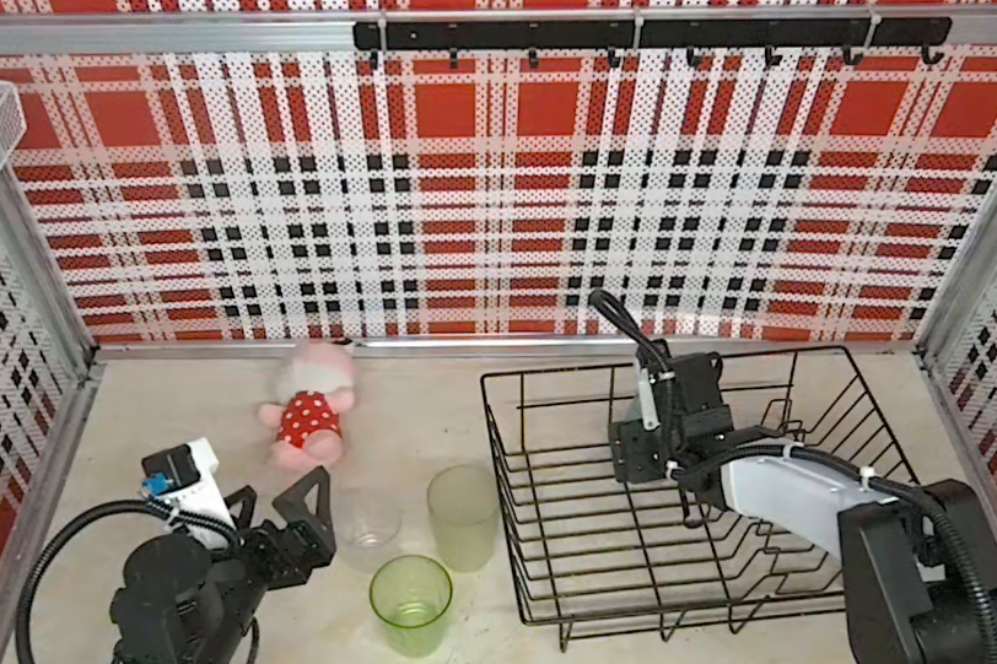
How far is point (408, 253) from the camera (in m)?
1.184
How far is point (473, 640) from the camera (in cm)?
96.6
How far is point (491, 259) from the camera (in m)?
1.198
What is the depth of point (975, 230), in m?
1.122
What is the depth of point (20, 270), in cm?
111.5
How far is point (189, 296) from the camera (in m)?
1.226
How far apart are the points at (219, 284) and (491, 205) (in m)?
0.383
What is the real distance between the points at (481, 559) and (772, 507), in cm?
38.4
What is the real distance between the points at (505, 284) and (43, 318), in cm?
61.3
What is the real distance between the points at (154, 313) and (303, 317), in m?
0.205
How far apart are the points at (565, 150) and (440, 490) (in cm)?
43.4
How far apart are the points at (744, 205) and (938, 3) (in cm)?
29.6
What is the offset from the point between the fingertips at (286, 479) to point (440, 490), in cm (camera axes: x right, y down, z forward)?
13.0, 2.0, 16.3
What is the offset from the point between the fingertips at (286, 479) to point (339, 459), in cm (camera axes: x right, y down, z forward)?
0.4, -0.9, 29.2
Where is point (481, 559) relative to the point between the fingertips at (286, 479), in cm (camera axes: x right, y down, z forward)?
17.5, 10.1, 21.9
